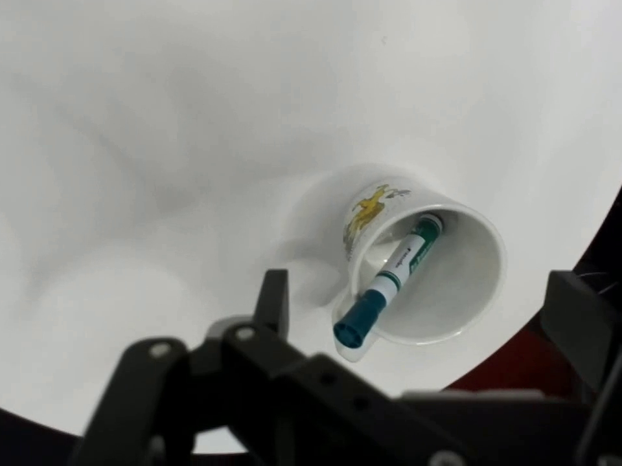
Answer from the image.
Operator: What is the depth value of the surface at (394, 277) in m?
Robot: 0.29 metres, roughly.
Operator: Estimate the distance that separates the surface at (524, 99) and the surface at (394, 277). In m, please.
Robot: Best guess: 0.17 metres.
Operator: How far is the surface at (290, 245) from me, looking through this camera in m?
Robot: Roughly 0.36 metres.
